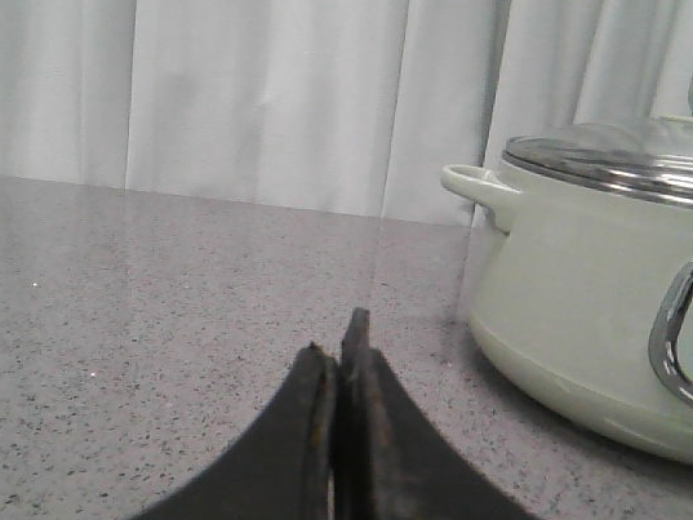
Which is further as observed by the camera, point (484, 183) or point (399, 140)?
point (399, 140)

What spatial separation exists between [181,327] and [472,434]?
199mm

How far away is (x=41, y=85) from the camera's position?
0.747m

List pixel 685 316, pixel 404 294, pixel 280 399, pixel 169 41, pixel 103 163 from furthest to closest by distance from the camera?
pixel 103 163 → pixel 169 41 → pixel 404 294 → pixel 685 316 → pixel 280 399

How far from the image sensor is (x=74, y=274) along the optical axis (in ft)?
1.597

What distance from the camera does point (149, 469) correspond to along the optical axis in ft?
0.895

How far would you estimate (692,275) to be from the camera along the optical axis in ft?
0.908

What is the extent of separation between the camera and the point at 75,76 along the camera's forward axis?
2.435 feet

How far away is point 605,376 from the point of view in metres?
0.305

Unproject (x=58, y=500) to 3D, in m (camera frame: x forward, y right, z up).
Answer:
(0.250, -0.112, -0.093)

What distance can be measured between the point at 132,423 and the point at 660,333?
0.809ft

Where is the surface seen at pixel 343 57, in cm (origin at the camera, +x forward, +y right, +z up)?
(74.0, -0.3, 23.8)

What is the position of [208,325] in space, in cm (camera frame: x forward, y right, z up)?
(42.2, -9.2, -4.4)

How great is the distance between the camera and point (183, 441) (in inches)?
11.57

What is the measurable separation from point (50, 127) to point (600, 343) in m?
0.691

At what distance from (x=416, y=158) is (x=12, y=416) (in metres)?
0.569

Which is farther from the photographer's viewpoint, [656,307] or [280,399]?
[656,307]

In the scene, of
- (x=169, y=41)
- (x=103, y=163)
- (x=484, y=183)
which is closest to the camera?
(x=484, y=183)

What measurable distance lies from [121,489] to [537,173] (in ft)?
0.812

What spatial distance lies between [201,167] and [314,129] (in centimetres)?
14.6

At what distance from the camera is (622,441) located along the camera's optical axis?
1.051ft

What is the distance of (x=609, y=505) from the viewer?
0.283 m

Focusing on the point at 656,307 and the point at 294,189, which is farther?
the point at 294,189
